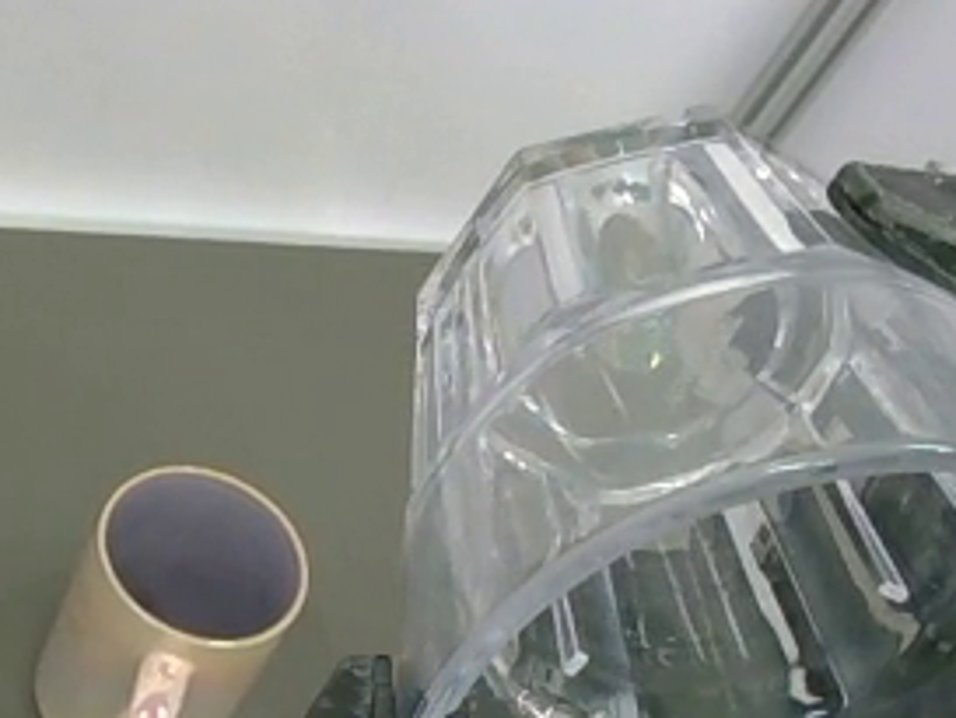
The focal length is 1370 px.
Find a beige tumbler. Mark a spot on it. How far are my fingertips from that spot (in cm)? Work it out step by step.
Where the fingertips would meet: at (418, 693), depth ≈ 14.9 cm
Beige tumbler: at (187, 593), depth ≈ 59.6 cm
Ahead = object depth − fingertip depth = 59.6 − 14.9 = 44.7 cm
Right of the fingertips ≈ -9.8 cm
Down from the fingertips ≈ 1.4 cm
Total distance = √(ahead² + right² + down²) = √(44.7² + (-9.8)² + 1.4²) = 45.8 cm
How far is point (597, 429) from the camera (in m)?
0.13
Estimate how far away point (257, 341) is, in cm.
81.1
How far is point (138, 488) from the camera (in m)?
0.55
